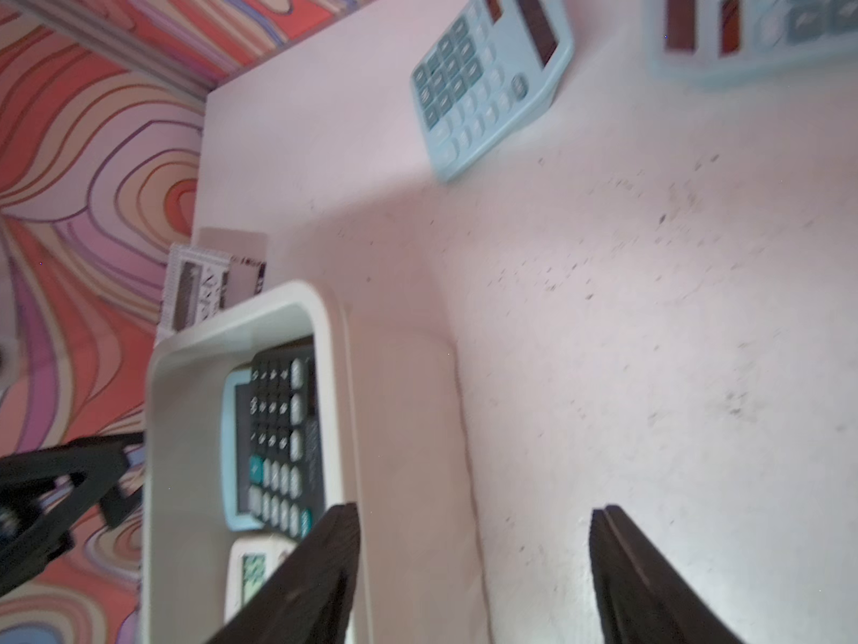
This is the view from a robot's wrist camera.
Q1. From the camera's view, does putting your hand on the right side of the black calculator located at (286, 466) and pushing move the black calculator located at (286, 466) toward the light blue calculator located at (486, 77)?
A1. no

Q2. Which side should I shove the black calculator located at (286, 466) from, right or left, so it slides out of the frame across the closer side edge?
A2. right

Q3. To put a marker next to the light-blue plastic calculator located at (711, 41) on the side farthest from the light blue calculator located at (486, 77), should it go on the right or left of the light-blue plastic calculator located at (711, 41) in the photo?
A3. right

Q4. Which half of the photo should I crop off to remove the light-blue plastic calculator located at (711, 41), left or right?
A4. right

